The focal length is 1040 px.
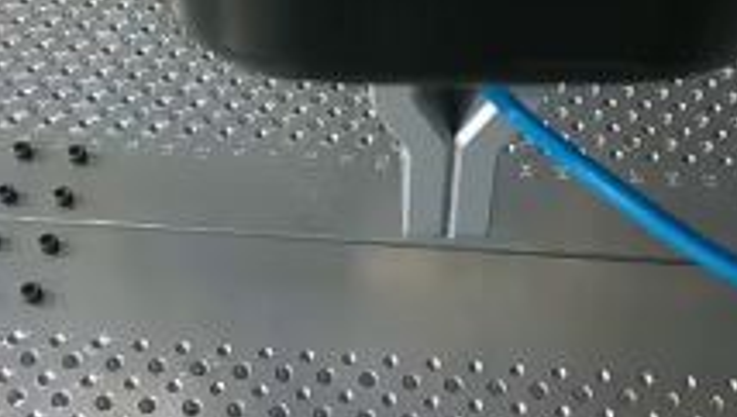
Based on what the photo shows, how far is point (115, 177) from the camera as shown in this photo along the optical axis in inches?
22.30

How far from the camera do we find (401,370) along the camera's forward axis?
0.498 meters

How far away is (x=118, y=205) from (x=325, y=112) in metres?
0.128

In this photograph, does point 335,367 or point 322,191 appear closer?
point 335,367

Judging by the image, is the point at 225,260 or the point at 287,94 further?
the point at 287,94

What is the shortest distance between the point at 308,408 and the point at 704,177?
25.4 centimetres

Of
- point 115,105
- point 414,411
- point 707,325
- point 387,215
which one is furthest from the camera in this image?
point 115,105

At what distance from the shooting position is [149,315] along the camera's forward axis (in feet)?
1.686

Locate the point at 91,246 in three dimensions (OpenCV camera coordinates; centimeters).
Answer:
(-14.2, 1.9, 53.8)

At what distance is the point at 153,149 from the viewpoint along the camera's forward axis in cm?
57.8

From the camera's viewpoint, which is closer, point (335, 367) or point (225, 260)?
point (335, 367)

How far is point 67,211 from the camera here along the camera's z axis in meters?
0.552

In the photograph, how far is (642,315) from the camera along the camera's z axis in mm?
520

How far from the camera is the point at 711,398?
493 mm

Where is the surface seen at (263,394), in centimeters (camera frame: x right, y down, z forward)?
(-4.9, 8.7, 49.3)

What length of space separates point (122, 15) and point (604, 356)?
0.356 meters

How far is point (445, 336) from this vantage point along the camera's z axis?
51.0 centimetres

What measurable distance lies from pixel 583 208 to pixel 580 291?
0.173ft

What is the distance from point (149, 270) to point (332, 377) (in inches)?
4.34

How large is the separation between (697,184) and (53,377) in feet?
1.141

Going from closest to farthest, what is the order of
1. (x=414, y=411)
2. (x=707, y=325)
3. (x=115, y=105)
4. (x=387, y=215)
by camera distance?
(x=414, y=411) → (x=707, y=325) → (x=387, y=215) → (x=115, y=105)

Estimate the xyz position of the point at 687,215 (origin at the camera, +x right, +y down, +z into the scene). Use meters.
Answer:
(0.170, 0.004, 0.559)

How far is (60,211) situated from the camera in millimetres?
551
